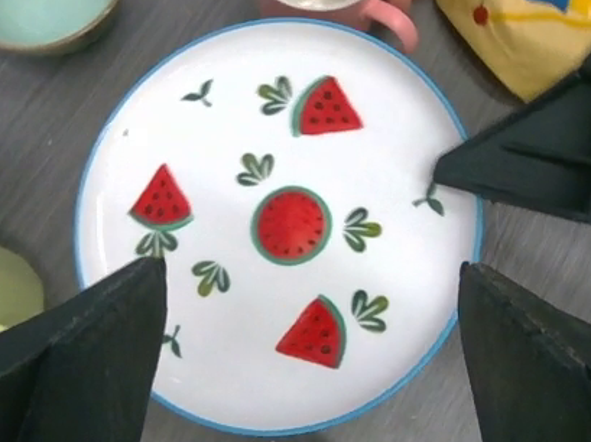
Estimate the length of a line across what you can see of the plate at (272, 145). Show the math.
Physical size ≈ 19.7 cm
Opposite edges: (173, 53), (392, 390)
Size in the image = √((392 - 173)² + (390 - 53)²) = 402 px
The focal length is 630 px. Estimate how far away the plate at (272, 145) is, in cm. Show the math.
Depth = focal length × physical size / size in the image = 630 × 19.7 / 402 = 30.9 cm
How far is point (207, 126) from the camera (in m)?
0.319
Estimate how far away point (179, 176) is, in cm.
31.4
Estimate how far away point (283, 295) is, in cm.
30.1
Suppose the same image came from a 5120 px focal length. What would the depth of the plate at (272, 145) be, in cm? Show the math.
Depth = focal length × physical size / size in the image = 5120 × 19.7 / 402 = 250.9 cm
